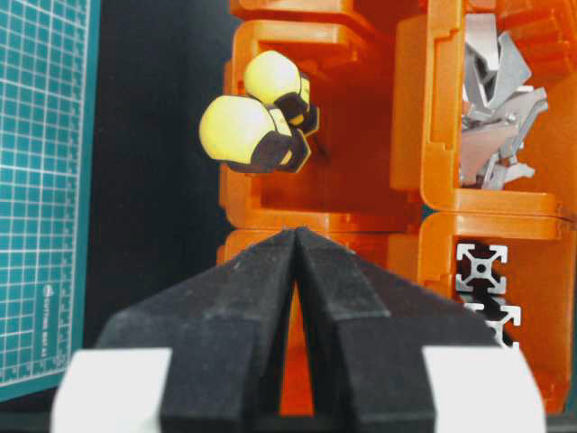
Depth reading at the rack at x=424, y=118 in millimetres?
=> 250 millimeters.
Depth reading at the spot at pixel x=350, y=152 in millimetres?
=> 419 millimeters.
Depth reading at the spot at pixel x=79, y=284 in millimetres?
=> 392 millimeters.
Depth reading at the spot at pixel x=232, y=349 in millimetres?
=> 76 millimeters.
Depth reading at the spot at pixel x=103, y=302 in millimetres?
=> 413 millimeters.
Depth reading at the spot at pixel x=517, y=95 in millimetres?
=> 279 millimeters.
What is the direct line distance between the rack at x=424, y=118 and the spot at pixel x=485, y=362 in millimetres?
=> 190 millimeters.
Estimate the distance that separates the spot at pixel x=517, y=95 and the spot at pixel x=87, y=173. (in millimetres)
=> 269 millimeters.
